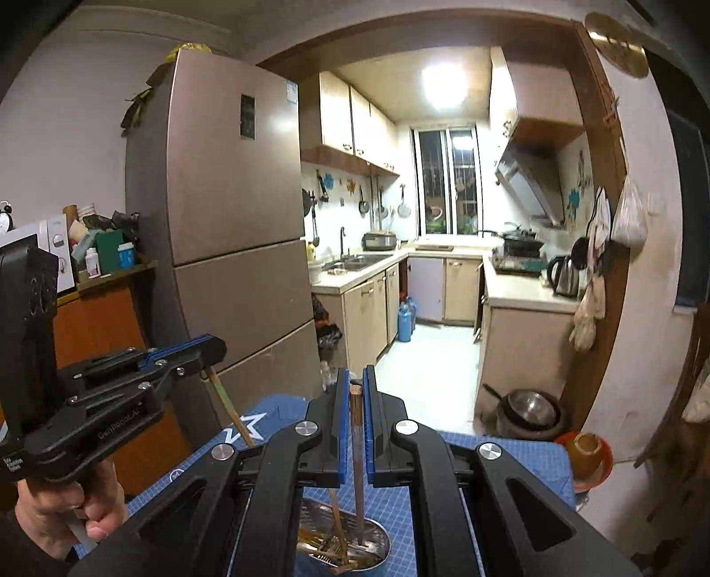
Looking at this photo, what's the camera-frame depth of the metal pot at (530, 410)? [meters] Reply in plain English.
From where the picture was taken, the metal pot at (530, 410) is about 1.09 m away.
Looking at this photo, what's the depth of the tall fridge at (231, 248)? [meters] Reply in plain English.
From where the picture was taken, the tall fridge at (231, 248) is about 0.76 m away.
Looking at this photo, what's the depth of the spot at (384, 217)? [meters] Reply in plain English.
From where the picture was taken, the spot at (384, 217) is about 3.14 m away.
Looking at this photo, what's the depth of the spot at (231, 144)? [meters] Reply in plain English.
From where the picture was taken, the spot at (231, 144) is about 0.69 m away.
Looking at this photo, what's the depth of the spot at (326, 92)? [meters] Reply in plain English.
From where the picture was taken, the spot at (326, 92) is about 1.44 m away.
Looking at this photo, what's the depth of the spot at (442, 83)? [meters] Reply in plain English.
From where the picture was taken, the spot at (442, 83) is about 1.63 m away.
